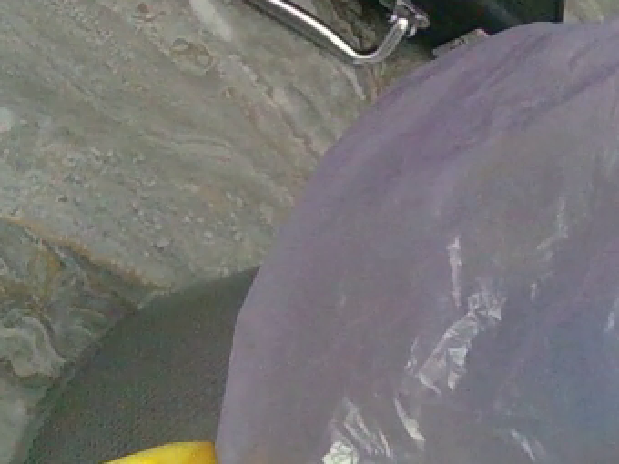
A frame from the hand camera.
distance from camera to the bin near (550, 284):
7.5 cm
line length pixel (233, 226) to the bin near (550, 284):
28.9 cm
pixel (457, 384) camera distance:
7.4 cm
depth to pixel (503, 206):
8.4 cm
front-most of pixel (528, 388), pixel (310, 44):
pixel (528, 388)
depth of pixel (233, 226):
35.7 cm
